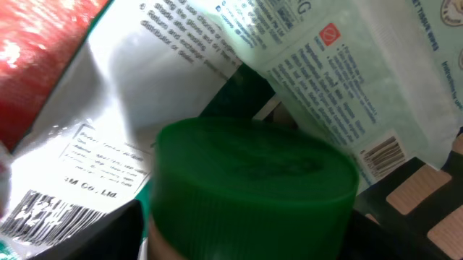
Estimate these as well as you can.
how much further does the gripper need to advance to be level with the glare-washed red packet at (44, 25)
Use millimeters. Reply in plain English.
Around 11 mm forward.
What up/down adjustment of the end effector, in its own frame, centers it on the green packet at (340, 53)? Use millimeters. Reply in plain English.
The up/down move of the end effector in its own frame that lines it up with the green packet at (340, 53) is 62 mm up.
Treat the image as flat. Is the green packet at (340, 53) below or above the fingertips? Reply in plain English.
In the image, the green packet at (340, 53) is above the fingertips.
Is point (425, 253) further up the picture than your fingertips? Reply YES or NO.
NO.
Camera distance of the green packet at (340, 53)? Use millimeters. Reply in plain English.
Close to 73 mm.
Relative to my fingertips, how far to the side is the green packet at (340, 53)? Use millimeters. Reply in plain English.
Roughly 34 mm right for the green packet at (340, 53).
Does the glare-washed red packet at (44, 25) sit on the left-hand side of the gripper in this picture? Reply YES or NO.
YES
